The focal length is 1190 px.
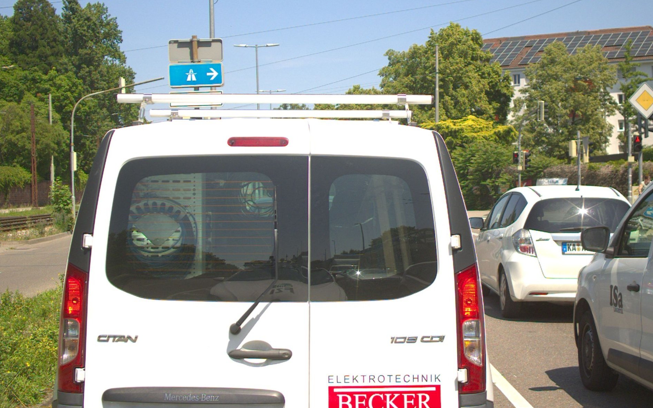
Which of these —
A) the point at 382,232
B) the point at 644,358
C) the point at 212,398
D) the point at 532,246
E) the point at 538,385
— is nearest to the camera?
the point at 212,398

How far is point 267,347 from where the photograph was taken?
14.5 ft

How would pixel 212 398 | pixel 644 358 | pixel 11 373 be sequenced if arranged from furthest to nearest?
1. pixel 11 373
2. pixel 644 358
3. pixel 212 398

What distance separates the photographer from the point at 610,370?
845 centimetres

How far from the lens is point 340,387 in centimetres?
441

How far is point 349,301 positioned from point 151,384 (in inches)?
31.5

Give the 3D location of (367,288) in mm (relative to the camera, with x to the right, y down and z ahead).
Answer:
(150, 313, 4418)

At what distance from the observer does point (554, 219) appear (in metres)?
13.5

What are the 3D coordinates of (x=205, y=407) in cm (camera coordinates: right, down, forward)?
(-45, 74, 436)

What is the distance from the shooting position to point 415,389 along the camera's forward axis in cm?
439

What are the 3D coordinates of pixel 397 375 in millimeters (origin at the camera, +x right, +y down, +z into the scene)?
(262, 628, 4386)

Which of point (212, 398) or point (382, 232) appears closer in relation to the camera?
point (212, 398)

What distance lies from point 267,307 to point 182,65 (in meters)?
22.3

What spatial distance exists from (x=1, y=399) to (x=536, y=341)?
19.8 feet

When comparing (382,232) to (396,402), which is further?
(382,232)

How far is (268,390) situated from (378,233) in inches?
42.8

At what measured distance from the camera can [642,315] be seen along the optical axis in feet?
24.7

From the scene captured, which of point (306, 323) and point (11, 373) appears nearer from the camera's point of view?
point (306, 323)

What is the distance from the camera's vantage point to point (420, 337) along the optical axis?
14.6 feet

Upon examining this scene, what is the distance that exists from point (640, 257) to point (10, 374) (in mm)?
4196

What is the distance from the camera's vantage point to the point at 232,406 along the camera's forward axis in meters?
4.32

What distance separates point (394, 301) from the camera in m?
4.37

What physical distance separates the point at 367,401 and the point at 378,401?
0.13 feet
